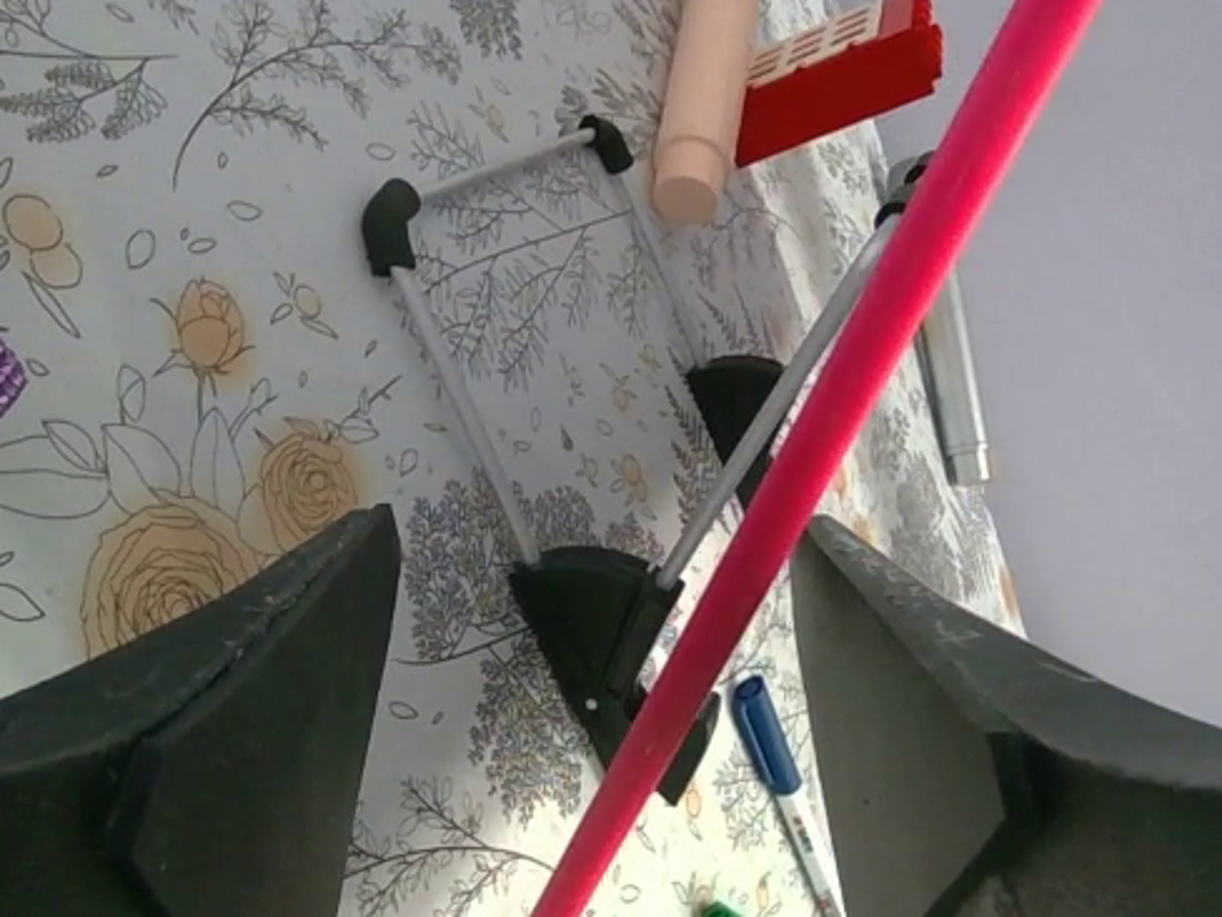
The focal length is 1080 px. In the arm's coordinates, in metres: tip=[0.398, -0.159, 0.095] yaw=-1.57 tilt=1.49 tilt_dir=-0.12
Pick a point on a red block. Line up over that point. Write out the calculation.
Red block: pixel (852, 66)
Where the gripper would land: (185, 646)
Error right in the image ≈ 0.219 m
Error up in the image ≈ 0.312 m
Image right, in the arm's axes = (cos(yaw), sin(yaw)) = (cos(-1.57), sin(-1.57)) = (0.001, -1.000)
Image up, in the arm's axes = (-sin(yaw), cos(yaw)) = (1.000, 0.001)
Move = error right · image right + error up · image up = 0.219 · (0.001, -1.000) + 0.312 · (1.000, 0.001) = (0.312, -0.219) m
Goal = tip + move = (0.398, -0.159) + (0.312, -0.219) = (0.710, -0.378) m
Length of the move = √(0.312² + (-0.219)²) = 0.381 m
Lined up to begin with (within 0.02 m)? 0.381 ≥ 0.02, so no
